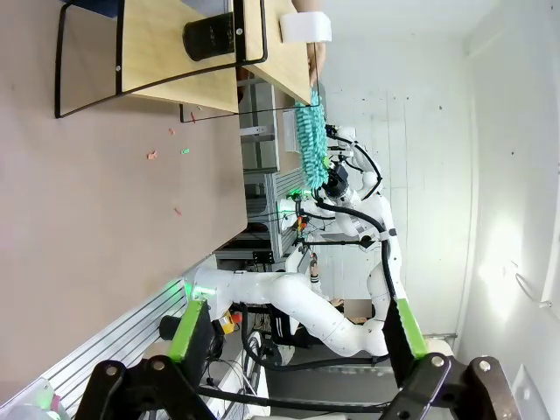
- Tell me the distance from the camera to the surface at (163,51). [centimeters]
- Its depth is about 43.3cm.
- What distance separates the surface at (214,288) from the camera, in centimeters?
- It's 105.2cm away.
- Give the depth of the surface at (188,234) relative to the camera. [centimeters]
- It's roughly 82.3cm from the lens.
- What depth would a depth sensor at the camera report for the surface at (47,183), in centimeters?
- Roughly 40.1cm.
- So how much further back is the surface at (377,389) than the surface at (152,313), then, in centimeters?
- 232.8cm behind.
